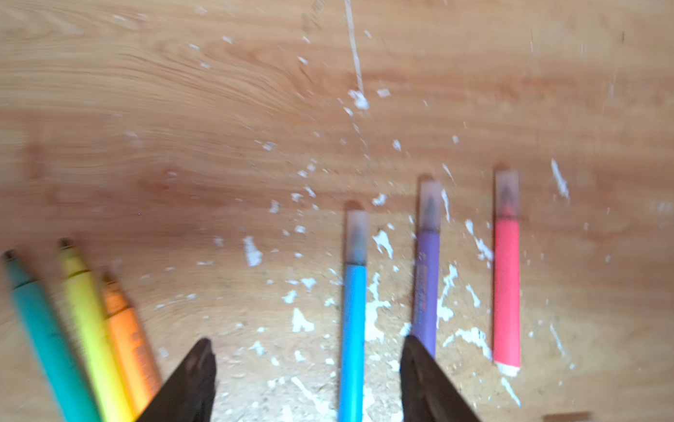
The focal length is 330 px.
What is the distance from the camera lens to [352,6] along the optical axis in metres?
0.272

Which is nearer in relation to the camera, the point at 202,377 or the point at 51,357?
the point at 202,377

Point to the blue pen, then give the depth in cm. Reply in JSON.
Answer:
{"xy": [351, 332], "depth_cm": 22.7}

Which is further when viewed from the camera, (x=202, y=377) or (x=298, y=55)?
(x=298, y=55)

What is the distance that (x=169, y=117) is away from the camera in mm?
228

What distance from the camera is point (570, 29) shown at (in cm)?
31.5

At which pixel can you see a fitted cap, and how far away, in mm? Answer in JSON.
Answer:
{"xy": [356, 236], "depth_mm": 236}

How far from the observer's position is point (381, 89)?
26.7cm

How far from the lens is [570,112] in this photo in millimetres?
301

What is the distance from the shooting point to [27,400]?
0.192 m

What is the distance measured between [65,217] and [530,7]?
0.424 meters

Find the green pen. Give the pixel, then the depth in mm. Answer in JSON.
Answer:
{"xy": [50, 343], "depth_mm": 188}

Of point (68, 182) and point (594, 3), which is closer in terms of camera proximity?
point (68, 182)

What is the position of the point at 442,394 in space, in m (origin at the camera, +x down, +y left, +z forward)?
(0.037, -0.022, 0.079)

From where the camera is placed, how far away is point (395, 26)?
0.911 feet

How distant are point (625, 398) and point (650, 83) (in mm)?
254

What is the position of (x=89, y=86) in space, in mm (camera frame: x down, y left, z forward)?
(-87, 187, 218)

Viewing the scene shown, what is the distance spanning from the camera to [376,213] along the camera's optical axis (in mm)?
253

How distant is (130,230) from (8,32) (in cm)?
17.6

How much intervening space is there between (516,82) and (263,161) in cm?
23.0
